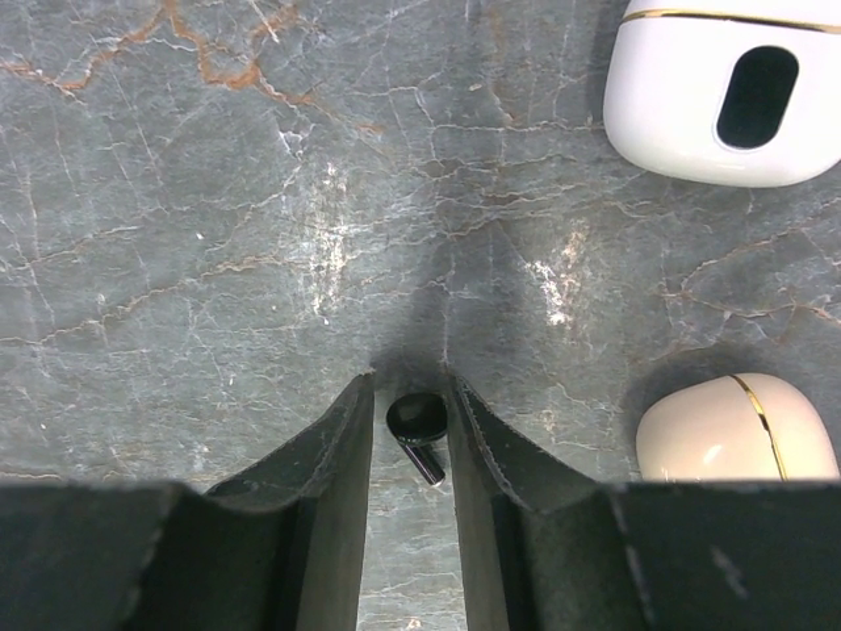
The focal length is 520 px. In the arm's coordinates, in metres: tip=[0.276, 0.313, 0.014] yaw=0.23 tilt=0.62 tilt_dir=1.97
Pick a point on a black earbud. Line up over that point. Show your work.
Black earbud: pixel (418, 423)
Going straight down, the gripper lands at: (413, 382)
Offset right in the image ≈ 0.003 m
Offset up in the image ≈ -0.010 m
Image right, in the arm's axes = (cos(yaw), sin(yaw)) = (cos(0.23), sin(0.23)) = (0.974, 0.228)
Image up, in the arm's axes = (-sin(yaw), cos(yaw)) = (-0.228, 0.974)
Move = offset right × image right + offset up × image up = 0.003 × (0.974, 0.228) + (-0.010) × (-0.228, 0.974) = (0.005, -0.009) m
Goal = tip + move = (0.276, 0.313) + (0.005, -0.009) = (0.281, 0.304) m
Distance to move = √(0.005² + (-0.009)²) = 0.010 m
Lined up already (within 0.02 m)? 0.010 < 0.02, so yes
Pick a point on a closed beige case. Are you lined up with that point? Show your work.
Closed beige case: pixel (736, 441)
Going straight down, the gripper lands at: (413, 382)
Offset right in the image ≈ 0.083 m
Offset up in the image ≈ -0.003 m
Image right, in the arm's axes = (cos(yaw), sin(yaw)) = (cos(0.23), sin(0.23)) = (0.974, 0.228)
Image up, in the arm's axes = (-sin(yaw), cos(yaw)) = (-0.228, 0.974)
Move = offset right × image right + offset up × image up = 0.083 × (0.974, 0.228) + (-0.003) × (-0.228, 0.974) = (0.082, 0.016) m
Goal = tip + move = (0.276, 0.313) + (0.082, 0.016) = (0.358, 0.329) m
Distance to move = √(0.082² + 0.016²) = 0.084 m
Lined up (within 0.02 m)? 0.084 ≥ 0.02, so no
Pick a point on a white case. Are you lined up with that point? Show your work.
White case: pixel (723, 92)
Going straight down, the gripper lands at: (413, 382)
Offset right in the image ≈ 0.067 m
Offset up in the image ≈ 0.075 m
Image right, in the arm's axes = (cos(yaw), sin(yaw)) = (cos(0.23), sin(0.23)) = (0.974, 0.228)
Image up, in the arm's axes = (-sin(yaw), cos(yaw)) = (-0.228, 0.974)
Move = offset right × image right + offset up × image up = 0.067 × (0.974, 0.228) + 0.075 × (-0.228, 0.974) = (0.048, 0.088) m
Goal = tip + move = (0.276, 0.313) + (0.048, 0.088) = (0.324, 0.401) m
Distance to move = √(0.048² + 0.088²) = 0.100 m
Lined up (within 0.02 m)? 0.100 ≥ 0.02, so no
